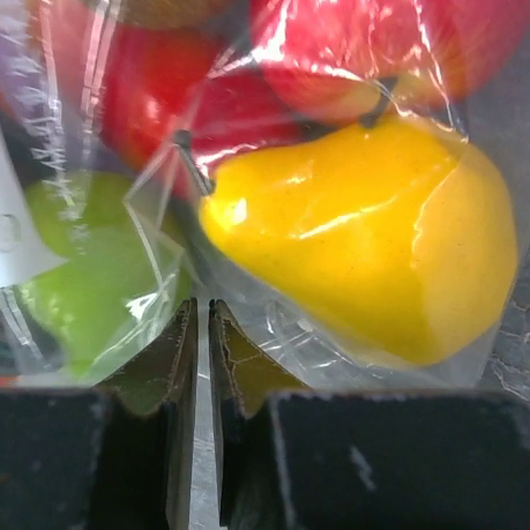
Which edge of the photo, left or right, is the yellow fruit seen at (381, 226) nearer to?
right

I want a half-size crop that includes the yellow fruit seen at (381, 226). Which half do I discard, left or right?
left

